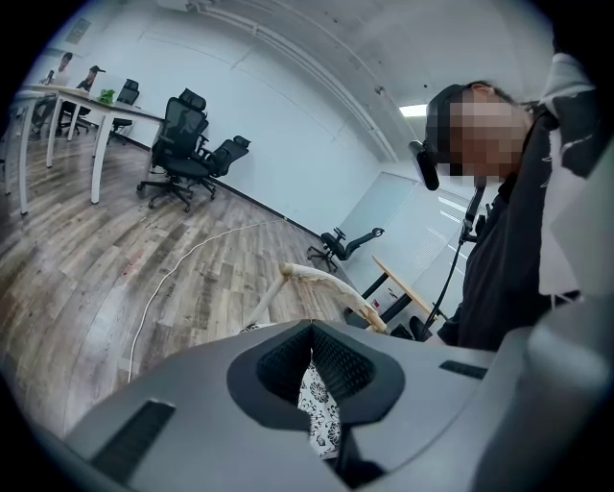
Between the spot at (372, 214) and the spot at (291, 231), what's the distance, in feet?
6.0 feet.
For my depth test, please say which of the spot at (221, 160) and the spot at (291, 231) is the farther object.
The spot at (291, 231).
Less than 20 feet from the camera: is that where the spot at (301, 175) is?
Yes.
